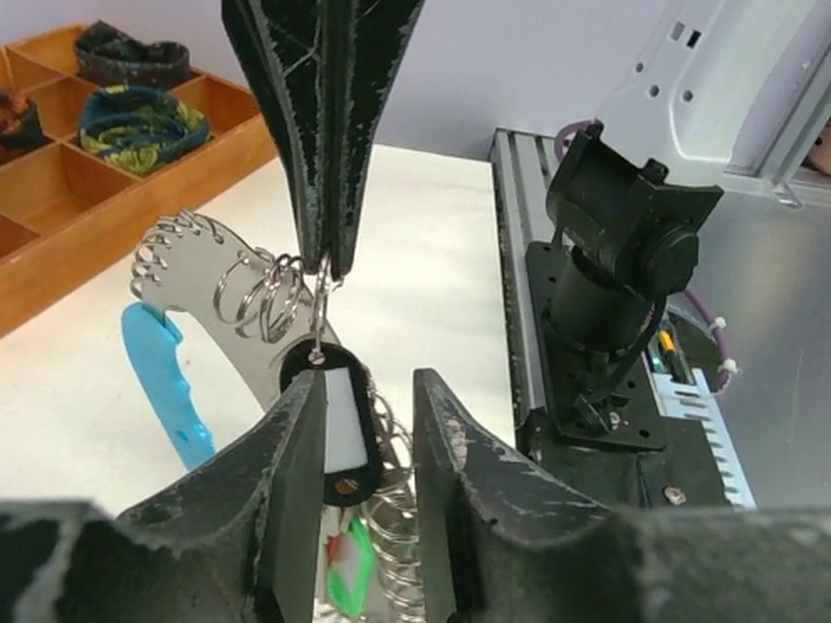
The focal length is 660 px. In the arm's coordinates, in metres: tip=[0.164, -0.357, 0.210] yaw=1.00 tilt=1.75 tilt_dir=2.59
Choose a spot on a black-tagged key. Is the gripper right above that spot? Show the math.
Black-tagged key: pixel (351, 465)
Spot straight below the gripper: (356, 474)
Error right in the picture ≈ -0.002 m
Error up in the picture ≈ 0.001 m
Picture right, in the arm's axes = (cos(yaw), sin(yaw)) = (cos(1.00), sin(1.00)) = (0.540, 0.841)
Picture up, in the arm's axes = (-sin(yaw), cos(yaw)) = (-0.841, 0.540)
Move = error right × picture right + error up × picture up = -0.002 × (0.540, 0.841) + 0.001 × (-0.841, 0.540) = (-0.002, -0.001) m
Target = tip + move = (0.164, -0.357) + (-0.002, -0.001) = (0.162, -0.358) m
Length of the move = √((-0.002)² + (-0.001)²) = 0.002 m
Lined up (within 0.02 m)? 0.002 < 0.02, so yes
